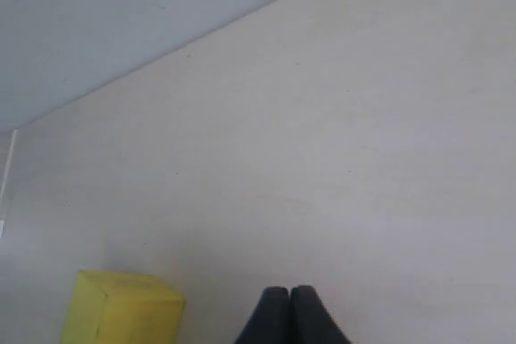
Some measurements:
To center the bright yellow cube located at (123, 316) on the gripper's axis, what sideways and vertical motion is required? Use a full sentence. It's 11.0 centimeters to the left and 10.9 centimeters down in the gripper's frame.
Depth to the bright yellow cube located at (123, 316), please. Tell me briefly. Depth: 30.4 centimeters.
